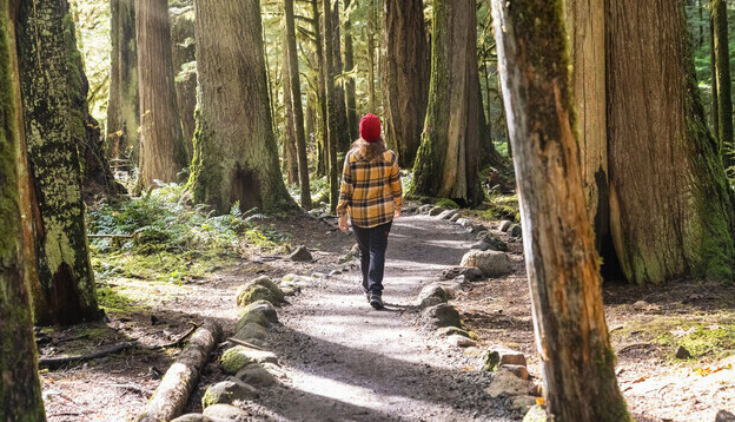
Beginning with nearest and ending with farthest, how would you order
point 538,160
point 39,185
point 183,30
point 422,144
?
1. point 538,160
2. point 39,185
3. point 422,144
4. point 183,30

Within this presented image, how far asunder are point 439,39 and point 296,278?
776 cm

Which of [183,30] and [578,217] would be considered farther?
[183,30]

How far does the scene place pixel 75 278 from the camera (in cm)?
590

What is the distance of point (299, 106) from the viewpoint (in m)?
13.0

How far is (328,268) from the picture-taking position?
31.4ft

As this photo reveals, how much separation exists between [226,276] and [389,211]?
10.6 ft

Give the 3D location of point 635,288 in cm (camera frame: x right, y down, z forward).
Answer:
(268, 77, 652)

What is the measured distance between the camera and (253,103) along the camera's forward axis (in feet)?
39.0

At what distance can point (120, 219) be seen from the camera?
33.6ft

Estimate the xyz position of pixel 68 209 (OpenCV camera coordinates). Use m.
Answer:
(-2.66, -0.02, 5.80)

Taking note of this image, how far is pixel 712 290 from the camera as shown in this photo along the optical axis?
600 centimetres

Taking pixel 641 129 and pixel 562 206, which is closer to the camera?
pixel 562 206

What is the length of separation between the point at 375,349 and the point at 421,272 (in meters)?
3.46

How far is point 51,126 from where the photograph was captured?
18.6 feet

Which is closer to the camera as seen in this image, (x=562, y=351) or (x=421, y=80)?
(x=562, y=351)

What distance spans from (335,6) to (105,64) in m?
9.07

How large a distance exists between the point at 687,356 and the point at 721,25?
46.4 ft

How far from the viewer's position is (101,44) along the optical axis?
2205 centimetres

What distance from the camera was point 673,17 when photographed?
6497 millimetres

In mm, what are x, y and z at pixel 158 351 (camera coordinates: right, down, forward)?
(-1787, 1203, 5573)

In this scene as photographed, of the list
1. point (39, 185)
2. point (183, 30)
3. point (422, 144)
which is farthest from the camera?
point (183, 30)

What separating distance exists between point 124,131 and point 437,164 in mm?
8316
